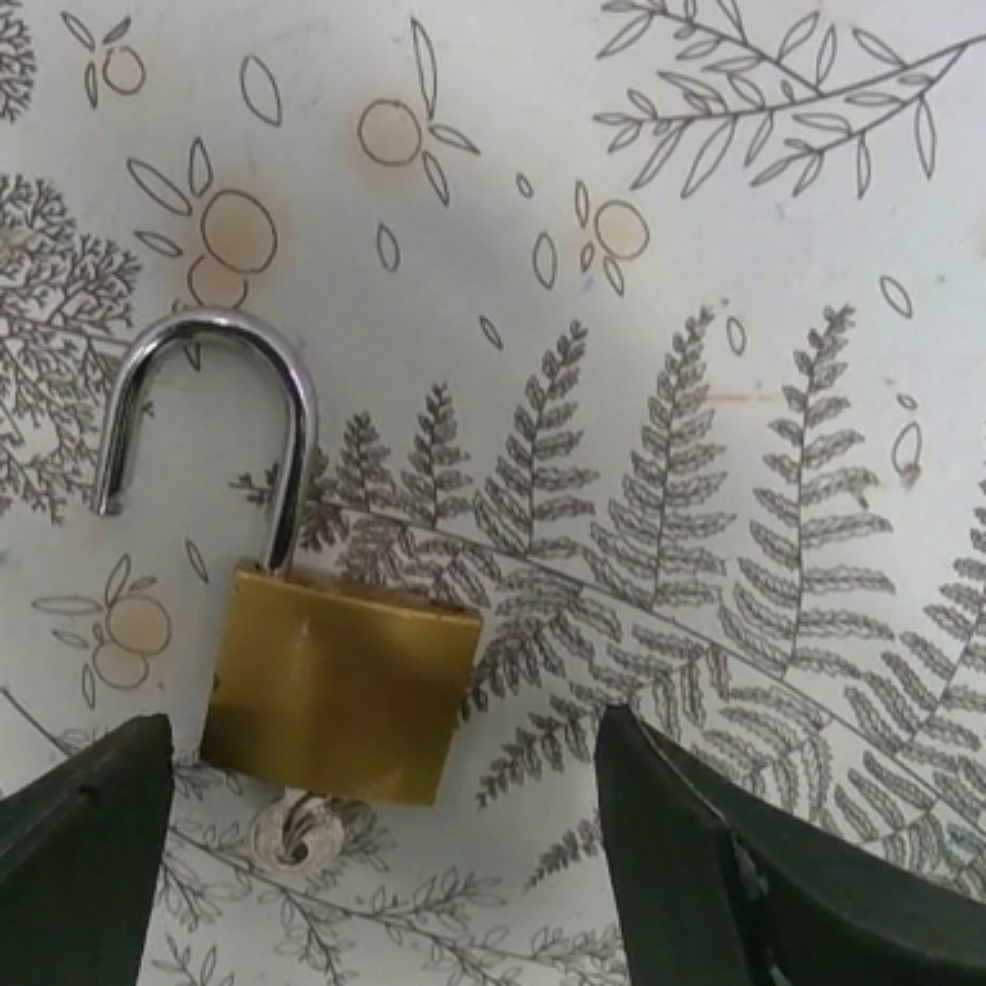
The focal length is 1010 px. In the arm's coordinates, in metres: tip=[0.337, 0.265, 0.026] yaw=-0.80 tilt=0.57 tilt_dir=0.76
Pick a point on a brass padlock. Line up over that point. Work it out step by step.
Brass padlock: pixel (337, 689)
Going straight down, the gripper lands at: (384, 739)
Offset right in the picture ≈ -0.007 m
Offset up in the picture ≈ 0.008 m
Picture right, in the arm's axes = (cos(yaw), sin(yaw)) = (cos(-0.80), sin(-0.80)) = (0.697, -0.717)
Picture up, in the arm's axes = (-sin(yaw), cos(yaw)) = (0.717, 0.697)
Move = offset right * picture right + offset up * picture up = -0.007 * (0.697, -0.717) + 0.008 * (0.717, 0.697) = (0.001, 0.011) m
Target = tip + move = (0.337, 0.265) + (0.001, 0.011) = (0.338, 0.276) m
Length of the move = sqrt(0.001^2 + 0.011^2) = 0.011 m
Lined up before the move (within 0.02 m)? 0.011 < 0.02, so yes
